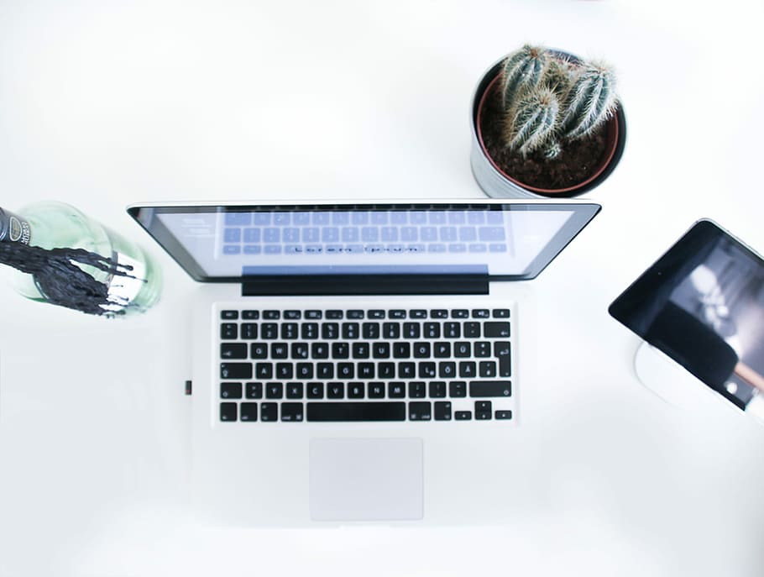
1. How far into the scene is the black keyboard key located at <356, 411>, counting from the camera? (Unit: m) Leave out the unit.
0.66
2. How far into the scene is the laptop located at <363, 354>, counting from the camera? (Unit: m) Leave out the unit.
0.66
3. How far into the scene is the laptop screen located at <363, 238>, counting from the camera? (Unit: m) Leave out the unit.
0.62
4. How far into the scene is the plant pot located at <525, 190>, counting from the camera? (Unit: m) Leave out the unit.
0.61
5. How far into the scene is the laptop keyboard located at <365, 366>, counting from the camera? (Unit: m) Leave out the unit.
0.66
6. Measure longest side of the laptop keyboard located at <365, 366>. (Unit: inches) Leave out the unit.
10
